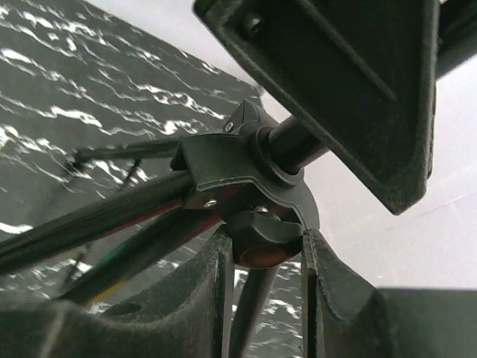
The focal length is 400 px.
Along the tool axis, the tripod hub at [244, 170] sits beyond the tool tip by 1 centimetre.
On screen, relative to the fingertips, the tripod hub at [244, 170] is higher.
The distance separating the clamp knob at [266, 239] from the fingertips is 2 centimetres.
